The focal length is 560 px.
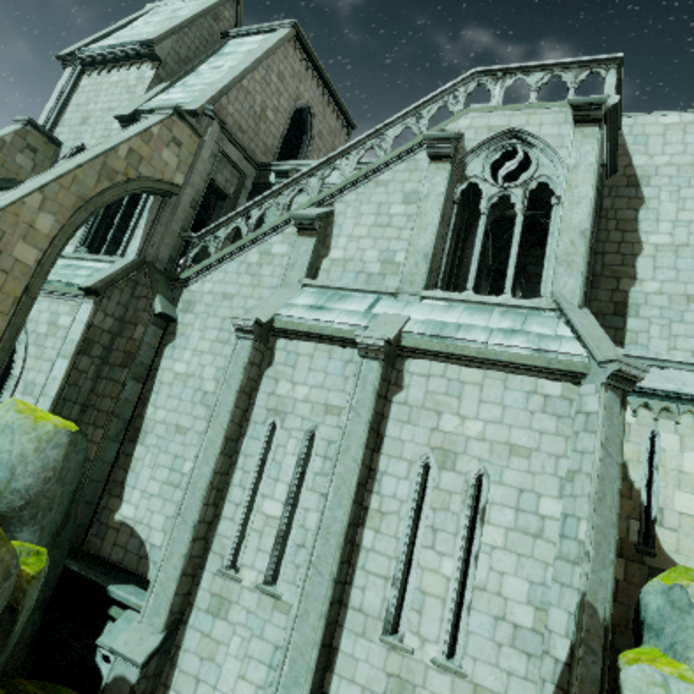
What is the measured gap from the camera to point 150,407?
15.1 metres

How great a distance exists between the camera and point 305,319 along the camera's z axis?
12.6 meters

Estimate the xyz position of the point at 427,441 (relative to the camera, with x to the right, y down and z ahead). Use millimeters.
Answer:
(1465, 1672, 10985)

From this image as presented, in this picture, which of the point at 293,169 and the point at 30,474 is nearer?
the point at 30,474

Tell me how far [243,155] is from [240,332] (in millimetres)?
8881

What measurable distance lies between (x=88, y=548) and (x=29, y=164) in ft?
43.4

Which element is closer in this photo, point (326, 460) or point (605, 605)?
point (605, 605)

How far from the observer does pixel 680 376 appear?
12.5 m

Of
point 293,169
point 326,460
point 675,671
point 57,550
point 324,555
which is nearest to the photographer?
point 675,671

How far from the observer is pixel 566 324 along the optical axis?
11.0 meters

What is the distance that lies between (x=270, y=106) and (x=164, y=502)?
14.2 m

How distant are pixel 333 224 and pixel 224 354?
4456 millimetres

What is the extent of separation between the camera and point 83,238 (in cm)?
1731

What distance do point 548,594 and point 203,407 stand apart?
340 inches

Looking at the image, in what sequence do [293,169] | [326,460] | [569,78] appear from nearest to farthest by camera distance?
[326,460] → [569,78] → [293,169]

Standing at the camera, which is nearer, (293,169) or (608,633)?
(608,633)

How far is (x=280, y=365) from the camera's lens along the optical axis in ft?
41.7

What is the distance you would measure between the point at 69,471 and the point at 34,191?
6297 millimetres

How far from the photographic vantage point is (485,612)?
387 inches

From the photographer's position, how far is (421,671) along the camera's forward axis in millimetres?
9932

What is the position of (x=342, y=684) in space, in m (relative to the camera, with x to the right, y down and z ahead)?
(-0.12, 5.52, 10.34)

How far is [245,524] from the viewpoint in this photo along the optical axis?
39.6 ft

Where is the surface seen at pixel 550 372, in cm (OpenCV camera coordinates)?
(360, 37, 1041)
